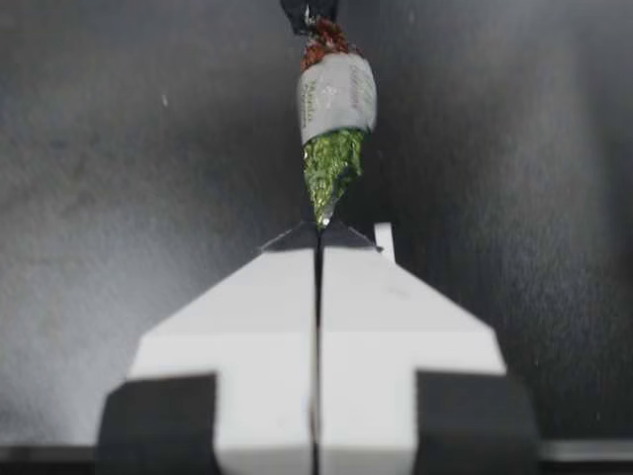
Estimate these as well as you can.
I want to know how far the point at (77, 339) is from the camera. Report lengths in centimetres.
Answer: 36 centimetres
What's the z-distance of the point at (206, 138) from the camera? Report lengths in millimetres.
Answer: 398 millimetres
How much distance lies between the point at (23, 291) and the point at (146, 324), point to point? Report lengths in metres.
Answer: 0.08 metres
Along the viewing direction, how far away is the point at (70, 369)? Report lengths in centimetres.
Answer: 35 centimetres
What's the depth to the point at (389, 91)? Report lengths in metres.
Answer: 0.39 metres
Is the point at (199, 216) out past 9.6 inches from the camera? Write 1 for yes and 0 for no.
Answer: 1
